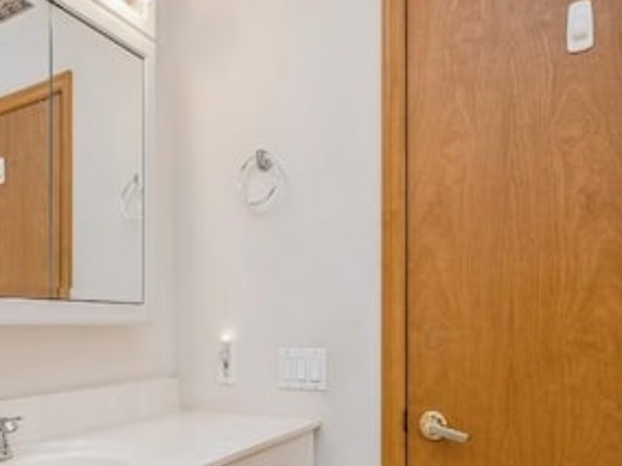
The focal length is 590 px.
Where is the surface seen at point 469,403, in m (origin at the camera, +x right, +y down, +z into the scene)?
(0.36, 0.42, 1.45)

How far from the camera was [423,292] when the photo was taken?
60.3 inches

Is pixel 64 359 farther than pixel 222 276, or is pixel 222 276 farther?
pixel 222 276

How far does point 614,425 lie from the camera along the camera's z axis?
136 cm

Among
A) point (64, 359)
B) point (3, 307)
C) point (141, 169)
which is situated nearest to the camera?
point (3, 307)

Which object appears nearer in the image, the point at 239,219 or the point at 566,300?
the point at 566,300

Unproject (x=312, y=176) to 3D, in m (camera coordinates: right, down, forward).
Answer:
(-0.01, -0.14, 1.68)

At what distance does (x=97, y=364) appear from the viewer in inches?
59.6

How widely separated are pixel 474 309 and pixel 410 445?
368 mm

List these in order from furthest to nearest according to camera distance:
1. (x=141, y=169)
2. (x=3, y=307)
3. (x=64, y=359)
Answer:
(x=141, y=169) → (x=64, y=359) → (x=3, y=307)

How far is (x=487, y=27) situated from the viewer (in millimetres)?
1569

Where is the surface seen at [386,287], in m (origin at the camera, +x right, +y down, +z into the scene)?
(0.18, 0.15, 1.55)

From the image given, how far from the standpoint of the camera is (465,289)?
149 centimetres

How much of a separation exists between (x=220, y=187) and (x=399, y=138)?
1.76ft

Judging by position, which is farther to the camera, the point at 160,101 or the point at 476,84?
the point at 160,101

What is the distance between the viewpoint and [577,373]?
139 cm

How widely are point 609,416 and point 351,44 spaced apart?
42.8 inches

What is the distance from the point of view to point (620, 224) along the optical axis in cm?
140

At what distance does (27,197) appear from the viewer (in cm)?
132

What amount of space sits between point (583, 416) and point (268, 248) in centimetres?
86

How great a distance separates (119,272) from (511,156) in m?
1.01

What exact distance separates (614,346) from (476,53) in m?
0.73

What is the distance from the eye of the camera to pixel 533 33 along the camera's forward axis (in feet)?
5.01
